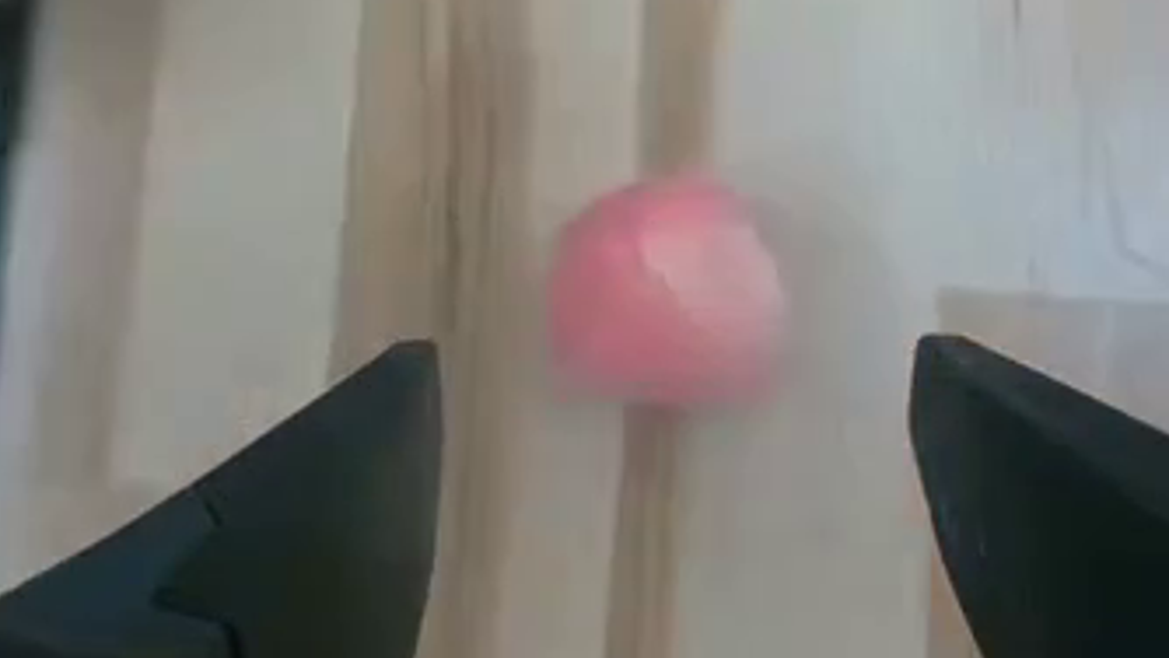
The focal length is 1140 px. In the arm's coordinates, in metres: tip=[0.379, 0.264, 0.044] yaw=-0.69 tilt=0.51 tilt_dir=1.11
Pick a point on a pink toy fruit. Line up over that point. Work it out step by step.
Pink toy fruit: pixel (666, 292)
Where the gripper would land: (689, 370)
Gap right in the picture ≈ -0.003 m
Gap up in the picture ≈ 0.009 m
Picture right, in the arm's axes = (cos(yaw), sin(yaw)) = (cos(-0.69), sin(-0.69)) = (0.771, -0.637)
Picture up, in the arm's axes = (-sin(yaw), cos(yaw)) = (0.637, 0.771)
Move = gap right × picture right + gap up × picture up = -0.003 × (0.771, -0.637) + 0.009 × (0.637, 0.771) = (0.003, 0.009) m
New position = tip + move = (0.379, 0.264) + (0.003, 0.009) = (0.382, 0.273) m
Distance to move = √(0.003² + 0.009²) = 0.009 m
Lined up before moving (within 0.02 m)? 0.009 < 0.02, so yes
